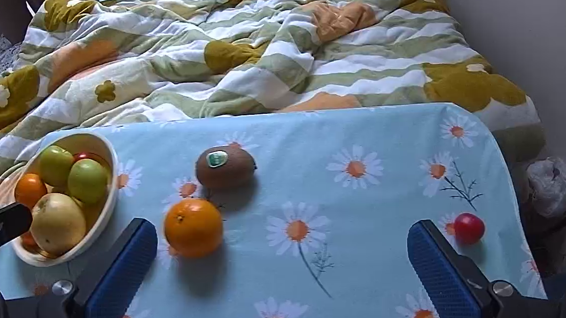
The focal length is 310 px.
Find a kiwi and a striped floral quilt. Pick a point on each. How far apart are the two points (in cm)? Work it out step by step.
Kiwi: pixel (224, 167), depth ≈ 31.4 cm
Striped floral quilt: pixel (228, 46), depth ≈ 76.5 cm
Difference across the image ≈ 27.9 cm
Depth difference = 76.5 − 31.4 = 45.1 cm
Total distance = √(difference across the image² + depth difference²) = √(27.9² + 45.1²) = 53.0 cm
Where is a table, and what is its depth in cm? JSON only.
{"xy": [378, 156], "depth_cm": 34.4}
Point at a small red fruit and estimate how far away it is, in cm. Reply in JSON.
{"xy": [468, 228], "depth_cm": 25.2}
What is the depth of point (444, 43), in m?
0.718
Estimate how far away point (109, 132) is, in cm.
41.5
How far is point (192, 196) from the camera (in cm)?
33.3
